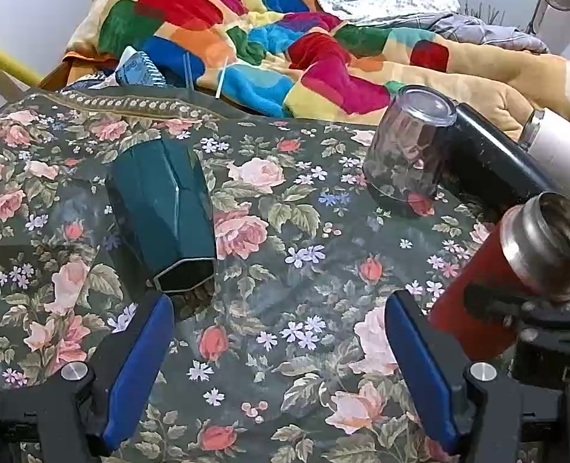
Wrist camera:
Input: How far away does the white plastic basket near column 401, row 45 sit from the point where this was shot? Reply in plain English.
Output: I can't see the white plastic basket here.
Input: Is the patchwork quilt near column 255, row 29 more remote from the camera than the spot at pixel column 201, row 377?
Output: Yep.
